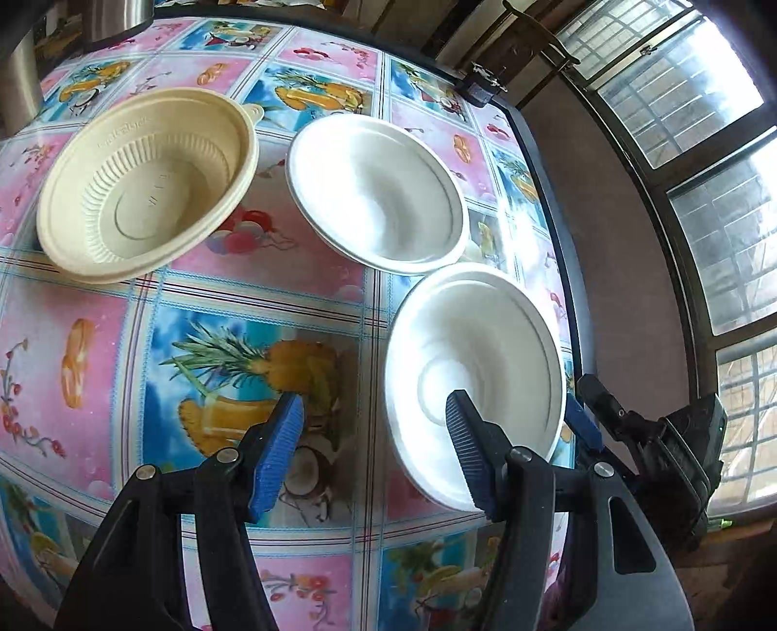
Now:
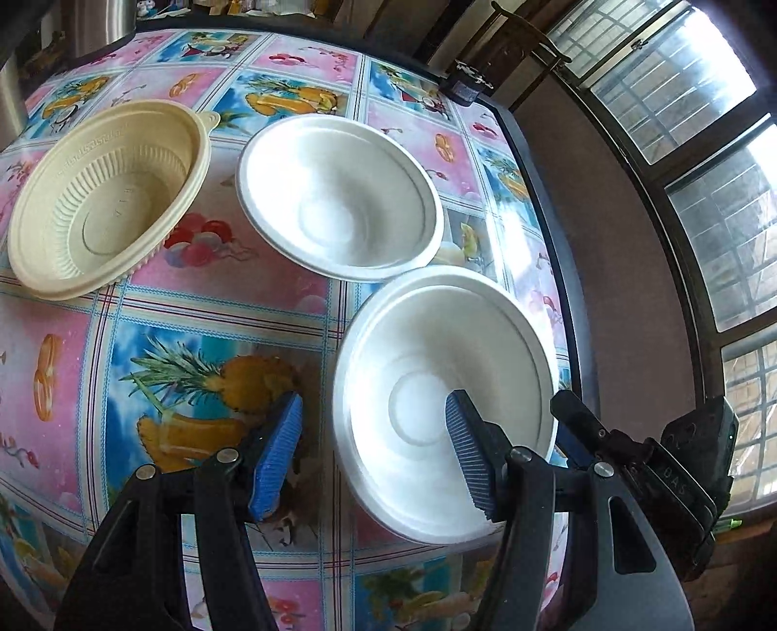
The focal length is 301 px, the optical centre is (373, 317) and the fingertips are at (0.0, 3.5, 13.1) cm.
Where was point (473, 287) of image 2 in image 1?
[496, 283]
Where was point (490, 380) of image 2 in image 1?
[505, 370]
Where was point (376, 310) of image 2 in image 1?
[411, 302]
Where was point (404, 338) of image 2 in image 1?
[434, 326]
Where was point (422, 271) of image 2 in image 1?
[453, 267]
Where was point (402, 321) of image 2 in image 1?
[433, 312]
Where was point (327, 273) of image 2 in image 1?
[370, 264]
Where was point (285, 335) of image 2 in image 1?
[326, 321]
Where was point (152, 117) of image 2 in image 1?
[189, 105]
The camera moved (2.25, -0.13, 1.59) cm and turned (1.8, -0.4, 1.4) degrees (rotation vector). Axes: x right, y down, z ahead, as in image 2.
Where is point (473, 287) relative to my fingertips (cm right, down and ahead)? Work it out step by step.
In image 1: (496, 283)
Lens distortion: too large to triangulate
Depth ≈ 16.6 cm
Right of the camera ≈ 5.8 cm
Down from the camera ≈ -1.8 cm
From the fingertips = (right, down, depth) - fingertips = (5.8, -1.8, 16.6) - (0.0, 3.5, 13.1) = (5.8, -5.3, 3.5) cm
Between the fingers? no
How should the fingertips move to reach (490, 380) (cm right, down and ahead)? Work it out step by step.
In image 1: (505, 370)
Lens distortion: too large to triangulate
Depth ≈ 18.9 cm
Right of the camera ≈ 7.9 cm
Down from the camera ≈ 4.2 cm
From the fingertips = (right, down, depth) - fingertips = (7.9, 4.2, 18.9) - (0.0, 3.5, 13.1) = (7.9, 0.7, 5.8) cm
Between the fingers? no
